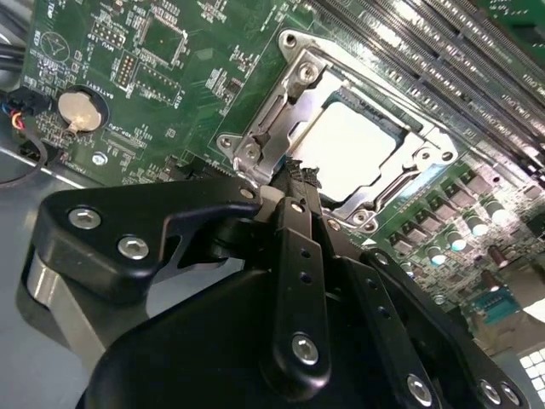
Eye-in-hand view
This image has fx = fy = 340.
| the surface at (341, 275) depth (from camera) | 0.098 metres |
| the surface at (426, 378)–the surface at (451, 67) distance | 0.124 metres |
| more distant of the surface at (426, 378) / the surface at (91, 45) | The surface at (91, 45) |
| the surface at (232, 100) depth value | 0.156 metres |
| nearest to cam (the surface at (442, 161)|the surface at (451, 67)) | The surface at (451, 67) |
